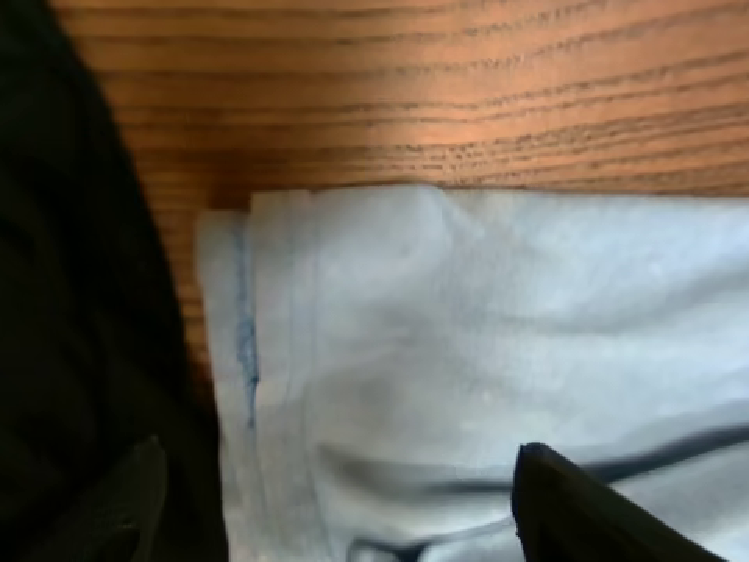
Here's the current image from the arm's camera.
How far forward until the jaws are level with the cloth at (x=445, y=327)?
(A) 12.0 cm (B) 3.4 cm (C) 6.4 cm (D) 1.8 cm
-> (C)
hand lined up w/ the cloth at (x=445, y=327) to within 2 cm?
(A) No (B) Yes
-> (A)
my fingertips and the black garment at (x=16, y=361): how far apart?
(A) 6.0 cm (B) 20.0 cm (C) 11.0 cm
-> (C)
